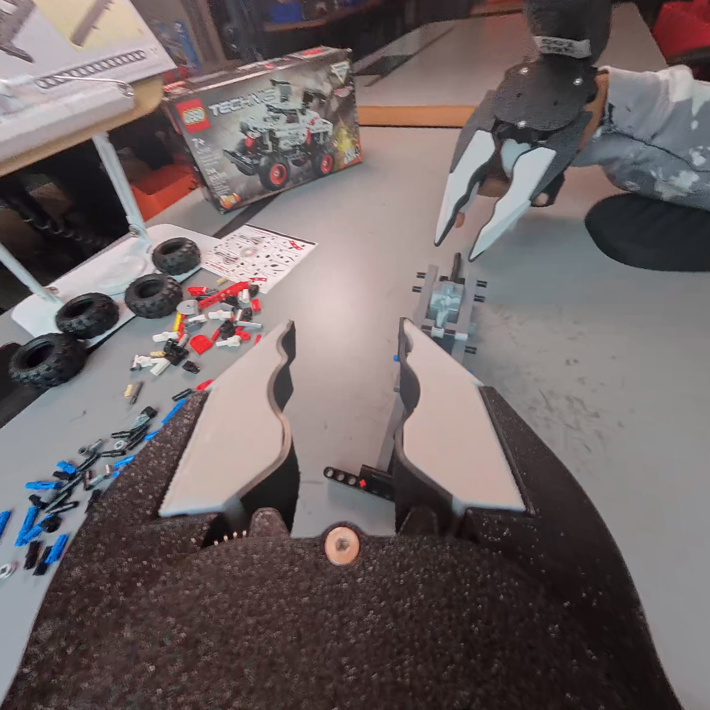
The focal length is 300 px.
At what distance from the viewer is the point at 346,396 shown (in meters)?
0.243

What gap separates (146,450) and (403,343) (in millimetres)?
94

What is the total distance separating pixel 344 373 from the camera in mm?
258

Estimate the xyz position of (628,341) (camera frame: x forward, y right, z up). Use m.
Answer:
(0.245, 0.225, 0.011)

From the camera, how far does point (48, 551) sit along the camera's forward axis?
19.3 centimetres

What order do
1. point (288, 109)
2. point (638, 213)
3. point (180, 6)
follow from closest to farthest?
point (638, 213) < point (288, 109) < point (180, 6)

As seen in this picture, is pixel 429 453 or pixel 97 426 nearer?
pixel 429 453

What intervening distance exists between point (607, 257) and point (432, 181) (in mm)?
266

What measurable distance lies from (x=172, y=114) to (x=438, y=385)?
48.2 cm

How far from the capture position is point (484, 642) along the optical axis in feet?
0.136

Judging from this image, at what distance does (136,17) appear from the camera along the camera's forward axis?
1.017 feet

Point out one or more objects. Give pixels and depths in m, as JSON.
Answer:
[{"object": "grey table", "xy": [345, 269], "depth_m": 0.348}, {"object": "open booklet", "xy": [69, 50], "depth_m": 0.267}, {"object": "sticker sheet", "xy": [257, 255], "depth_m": 0.386}]

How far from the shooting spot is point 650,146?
282mm

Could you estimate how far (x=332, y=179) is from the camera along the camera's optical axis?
50.2cm

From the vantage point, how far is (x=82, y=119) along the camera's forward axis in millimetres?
268

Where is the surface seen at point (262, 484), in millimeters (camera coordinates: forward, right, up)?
(66, -20, -29)

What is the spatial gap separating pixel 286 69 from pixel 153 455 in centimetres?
51.9

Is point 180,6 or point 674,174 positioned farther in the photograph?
point 180,6
